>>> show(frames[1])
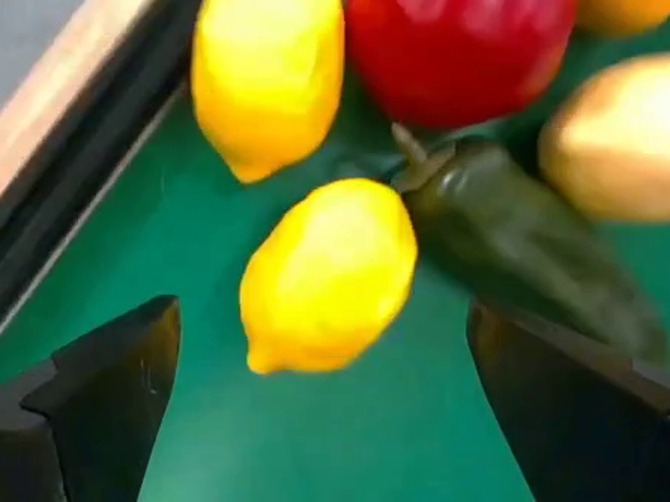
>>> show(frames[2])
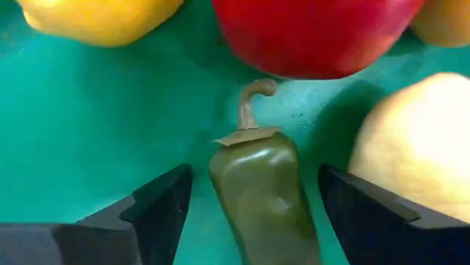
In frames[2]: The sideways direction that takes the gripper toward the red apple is right.
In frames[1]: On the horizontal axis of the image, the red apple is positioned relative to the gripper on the right.
